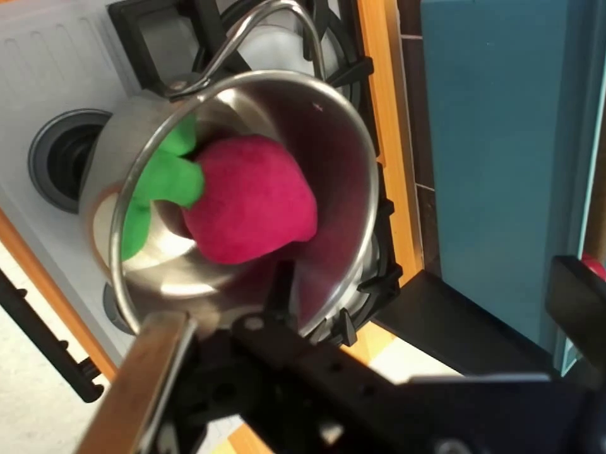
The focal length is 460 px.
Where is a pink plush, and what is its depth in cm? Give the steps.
Pixel: (250, 215)
Endpoints: (184, 217), (303, 176)
Size in pixels = √((303 - 184)² + (217 - 176)²) = 126 px
Actual size ≈ 6.1 cm
Distance = focal length · actual size / size in pixels = 460 · 6.1 / 126 = 22.3 cm
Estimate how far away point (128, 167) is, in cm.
15.9
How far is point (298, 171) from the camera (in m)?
0.240
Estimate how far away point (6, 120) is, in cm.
18.7
